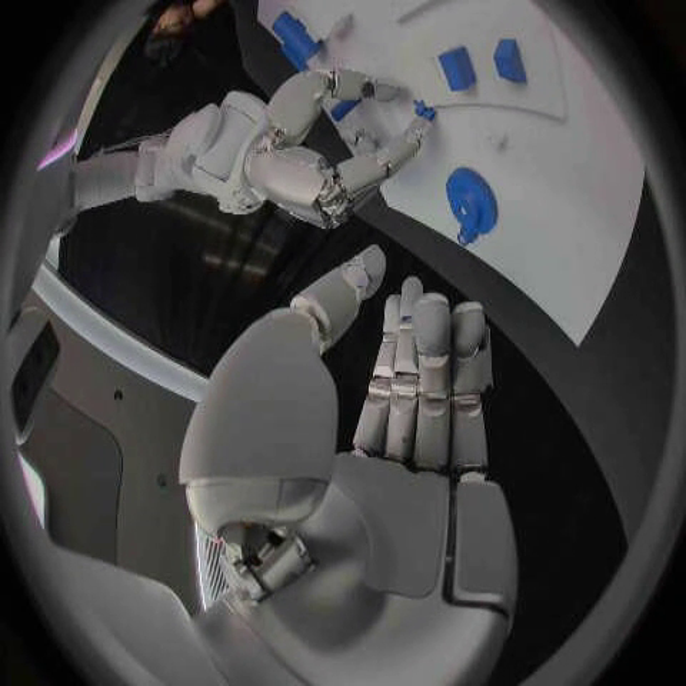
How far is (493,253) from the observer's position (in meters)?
0.18

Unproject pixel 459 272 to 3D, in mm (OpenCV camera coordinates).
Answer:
(216, -109, 318)

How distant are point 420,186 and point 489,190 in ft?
0.39

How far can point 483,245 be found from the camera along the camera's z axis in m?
0.19

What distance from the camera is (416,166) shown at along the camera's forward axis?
0.642ft

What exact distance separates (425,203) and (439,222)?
0.101 feet

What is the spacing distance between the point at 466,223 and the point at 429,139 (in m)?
0.08

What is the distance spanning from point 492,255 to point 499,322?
0.496 feet

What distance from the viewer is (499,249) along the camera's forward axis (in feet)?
0.54

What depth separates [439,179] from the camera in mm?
178

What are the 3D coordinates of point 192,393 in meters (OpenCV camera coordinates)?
(-1.281, 0.332, 1.292)

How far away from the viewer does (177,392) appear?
1173 millimetres

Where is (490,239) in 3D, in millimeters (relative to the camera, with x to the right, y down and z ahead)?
(164, -94, 168)

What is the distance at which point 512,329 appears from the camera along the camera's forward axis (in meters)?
0.25

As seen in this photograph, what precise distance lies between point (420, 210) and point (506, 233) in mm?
162

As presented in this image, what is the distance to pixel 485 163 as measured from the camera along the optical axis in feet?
0.36

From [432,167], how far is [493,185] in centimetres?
8.2

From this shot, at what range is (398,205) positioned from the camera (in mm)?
332
